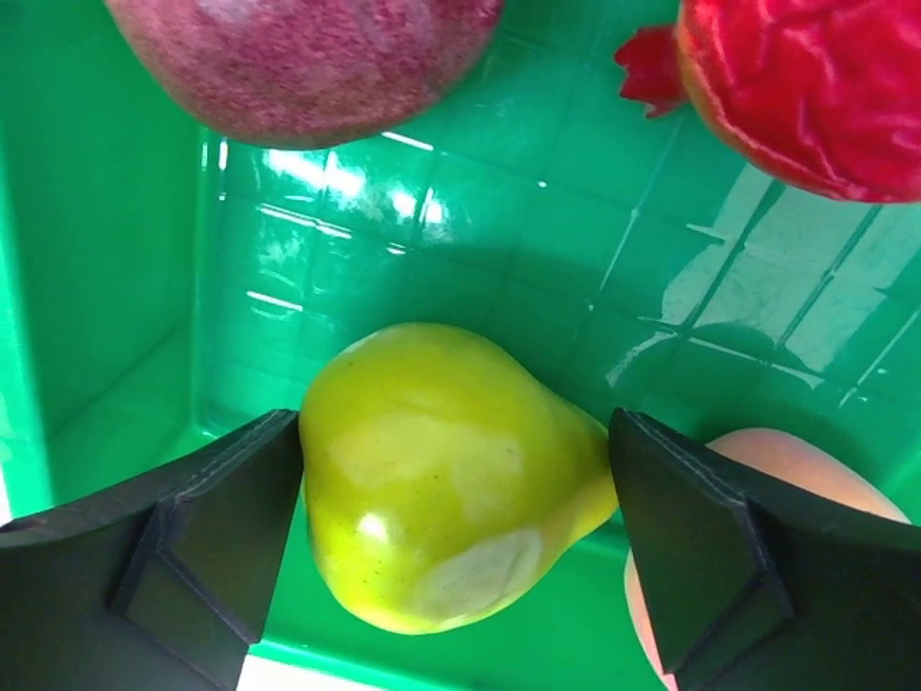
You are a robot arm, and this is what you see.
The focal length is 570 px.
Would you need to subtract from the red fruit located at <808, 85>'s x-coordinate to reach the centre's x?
yes

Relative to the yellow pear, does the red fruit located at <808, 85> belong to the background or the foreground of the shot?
the foreground

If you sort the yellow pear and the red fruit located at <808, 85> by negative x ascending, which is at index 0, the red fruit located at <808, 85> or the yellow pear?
the red fruit

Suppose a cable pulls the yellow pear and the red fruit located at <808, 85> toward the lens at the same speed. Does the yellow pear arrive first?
no

